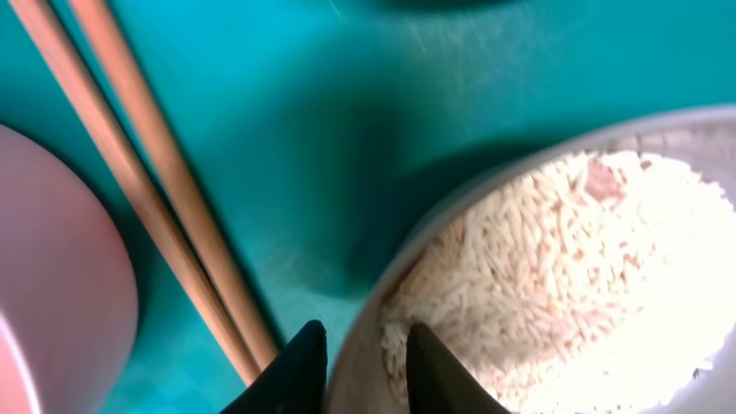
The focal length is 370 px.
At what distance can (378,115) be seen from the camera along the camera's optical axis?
97mm

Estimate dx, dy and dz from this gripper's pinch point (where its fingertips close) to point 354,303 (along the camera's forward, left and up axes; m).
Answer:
(0.016, 0.003, 0.006)

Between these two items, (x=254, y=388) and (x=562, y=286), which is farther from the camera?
(x=562, y=286)

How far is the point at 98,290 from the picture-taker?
3.51 inches

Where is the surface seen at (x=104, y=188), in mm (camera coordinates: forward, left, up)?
(103, 73, 5)

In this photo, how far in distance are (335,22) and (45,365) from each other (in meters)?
0.096

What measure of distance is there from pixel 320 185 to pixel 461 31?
5.3 cm

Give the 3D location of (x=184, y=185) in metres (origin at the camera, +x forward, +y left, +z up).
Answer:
(0.102, 0.049, 0.005)

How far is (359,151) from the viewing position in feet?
0.326

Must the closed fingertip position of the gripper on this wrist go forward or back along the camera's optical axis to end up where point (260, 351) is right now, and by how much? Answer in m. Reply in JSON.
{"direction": "forward", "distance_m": 0.021}

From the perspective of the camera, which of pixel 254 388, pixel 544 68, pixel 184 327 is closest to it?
pixel 254 388

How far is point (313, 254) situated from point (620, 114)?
3.46 inches

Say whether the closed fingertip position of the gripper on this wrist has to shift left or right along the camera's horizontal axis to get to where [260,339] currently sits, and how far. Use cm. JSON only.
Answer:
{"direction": "left", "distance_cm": 3.2}

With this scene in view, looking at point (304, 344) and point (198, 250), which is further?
point (198, 250)

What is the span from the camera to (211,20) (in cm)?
9.5

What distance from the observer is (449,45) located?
0.093 m

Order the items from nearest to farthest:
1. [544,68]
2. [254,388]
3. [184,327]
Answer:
[254,388] → [544,68] → [184,327]

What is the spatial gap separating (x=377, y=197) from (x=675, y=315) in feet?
0.276

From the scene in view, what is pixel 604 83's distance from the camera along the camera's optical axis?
91 millimetres

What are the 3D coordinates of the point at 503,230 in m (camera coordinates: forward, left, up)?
(0.092, -0.034, -0.006)

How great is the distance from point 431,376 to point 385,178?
5.1 centimetres

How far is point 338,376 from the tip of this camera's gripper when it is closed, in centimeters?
1.3

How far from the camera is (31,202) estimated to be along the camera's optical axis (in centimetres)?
8.0

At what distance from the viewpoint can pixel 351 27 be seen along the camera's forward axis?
0.312 ft

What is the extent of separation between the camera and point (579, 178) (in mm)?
90

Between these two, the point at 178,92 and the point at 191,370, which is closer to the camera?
the point at 178,92

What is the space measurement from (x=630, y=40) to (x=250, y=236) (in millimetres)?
110
